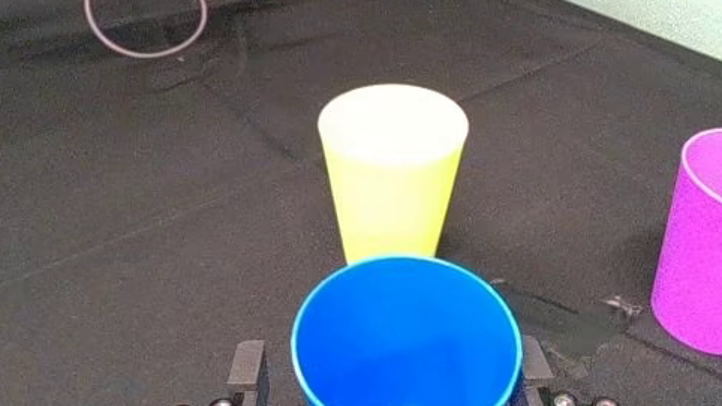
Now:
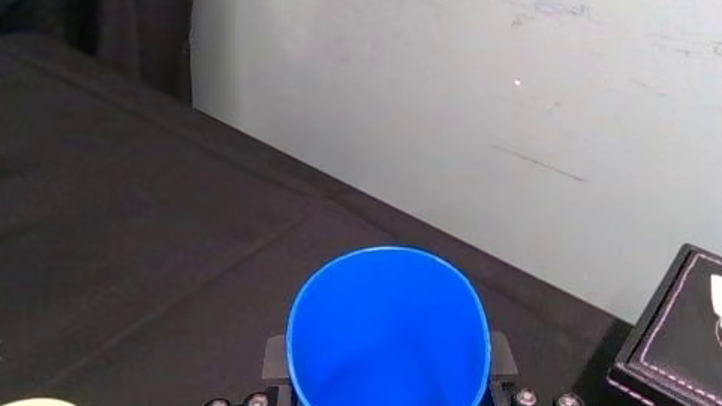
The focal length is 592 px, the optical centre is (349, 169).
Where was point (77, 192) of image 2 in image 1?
[369, 14]
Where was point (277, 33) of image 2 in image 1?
out of view
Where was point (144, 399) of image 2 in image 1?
hidden
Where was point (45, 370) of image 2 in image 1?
hidden
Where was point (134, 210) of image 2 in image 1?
[422, 29]
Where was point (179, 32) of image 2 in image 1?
out of view
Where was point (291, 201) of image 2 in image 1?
[576, 34]
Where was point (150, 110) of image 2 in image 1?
out of view
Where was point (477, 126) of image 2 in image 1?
out of view
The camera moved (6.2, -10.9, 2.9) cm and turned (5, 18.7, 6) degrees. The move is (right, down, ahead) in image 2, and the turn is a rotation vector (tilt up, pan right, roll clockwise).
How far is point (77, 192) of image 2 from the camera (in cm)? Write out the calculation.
Same point in image 1: (369, 14)
Lens distortion: small
With the camera's turn undone = (369, 14) rotated by (-5, -18.7, -6) degrees = (158, 72)
Shift in y = 72 - 192 = -120 px
Pixels from centre = 72 - 169 = -97 px
Depth = (focal length * move down - pixels from centre * move ahead) / shift = (592 * (-10.9) - (-97) * 2.9) / (-120) = (-6452.8 - (-281.3)) / (-120) = -6171.5 / (-120) = 51.4 cm
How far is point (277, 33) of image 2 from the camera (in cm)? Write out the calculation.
Same point in image 1: out of view, so can't triangulate
Estimated depth: about 91.5 cm
